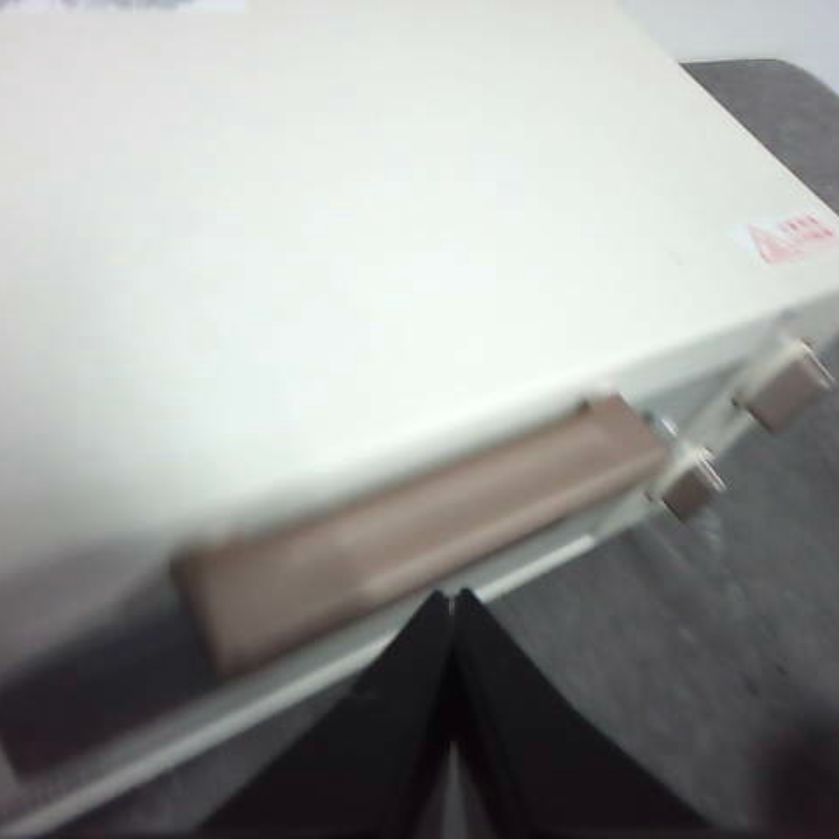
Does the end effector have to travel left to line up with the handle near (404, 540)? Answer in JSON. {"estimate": true}
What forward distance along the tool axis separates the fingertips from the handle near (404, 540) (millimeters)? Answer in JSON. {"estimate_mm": 58}
